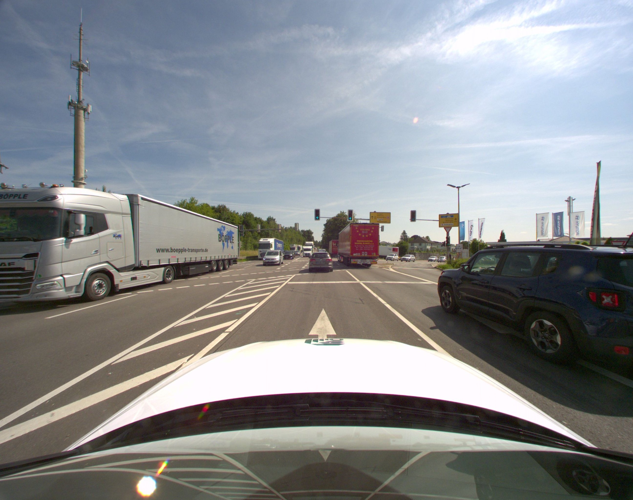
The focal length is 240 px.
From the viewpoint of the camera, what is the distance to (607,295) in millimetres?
2647

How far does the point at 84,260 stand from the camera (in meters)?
7.64

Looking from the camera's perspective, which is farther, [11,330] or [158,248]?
[158,248]

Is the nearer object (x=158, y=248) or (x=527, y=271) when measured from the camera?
(x=527, y=271)

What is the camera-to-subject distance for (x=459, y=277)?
5.34m

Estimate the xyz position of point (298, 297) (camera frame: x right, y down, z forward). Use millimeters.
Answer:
(-733, 1591, 7735)

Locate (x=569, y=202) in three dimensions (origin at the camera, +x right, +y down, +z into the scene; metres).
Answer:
(41.80, -7.64, 39.85)

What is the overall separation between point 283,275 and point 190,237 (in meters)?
6.02

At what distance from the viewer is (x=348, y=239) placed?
2155cm

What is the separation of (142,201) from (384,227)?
3710cm

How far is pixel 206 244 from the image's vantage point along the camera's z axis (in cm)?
1626

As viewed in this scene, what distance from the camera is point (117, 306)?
23.2 ft

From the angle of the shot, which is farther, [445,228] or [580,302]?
[445,228]

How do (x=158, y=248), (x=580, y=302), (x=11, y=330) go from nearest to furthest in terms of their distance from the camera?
(x=580, y=302) < (x=11, y=330) < (x=158, y=248)

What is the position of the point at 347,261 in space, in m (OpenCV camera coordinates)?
(2.71, 1.32, 23.83)

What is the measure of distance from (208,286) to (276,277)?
4.08 meters

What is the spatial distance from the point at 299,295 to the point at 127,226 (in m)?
7.53

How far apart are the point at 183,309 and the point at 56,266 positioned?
455cm

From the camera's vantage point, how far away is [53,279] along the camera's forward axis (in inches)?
283

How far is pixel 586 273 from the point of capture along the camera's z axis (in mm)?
2932

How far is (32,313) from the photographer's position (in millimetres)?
6671

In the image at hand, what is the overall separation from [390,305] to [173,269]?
37.6ft

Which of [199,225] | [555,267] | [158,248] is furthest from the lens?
[199,225]
